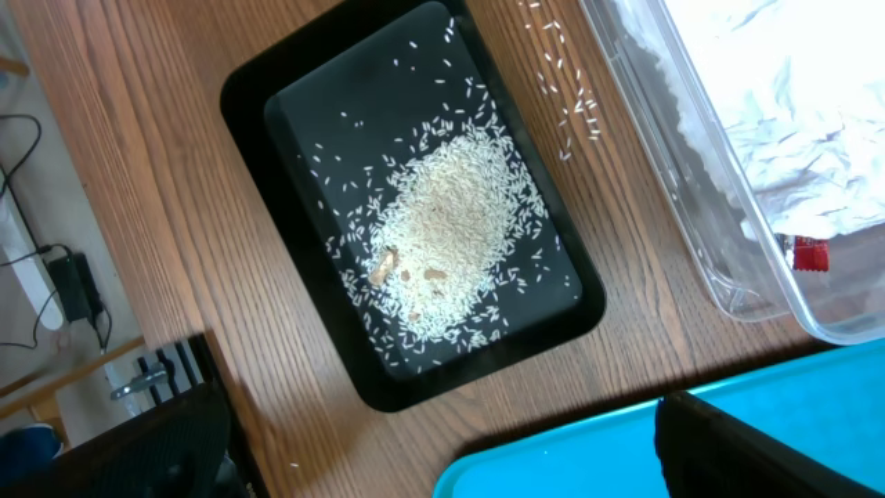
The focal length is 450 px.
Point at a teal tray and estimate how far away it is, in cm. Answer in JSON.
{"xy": [581, 443], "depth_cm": 33.6}
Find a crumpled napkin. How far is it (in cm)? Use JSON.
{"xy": [788, 139], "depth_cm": 25.8}
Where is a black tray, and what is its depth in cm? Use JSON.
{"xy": [263, 83], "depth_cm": 34.5}
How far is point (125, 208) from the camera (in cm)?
38.7
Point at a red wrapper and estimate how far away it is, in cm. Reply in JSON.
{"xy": [809, 252], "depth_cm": 25.3}
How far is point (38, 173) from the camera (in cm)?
139.2
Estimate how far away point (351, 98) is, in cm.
34.4
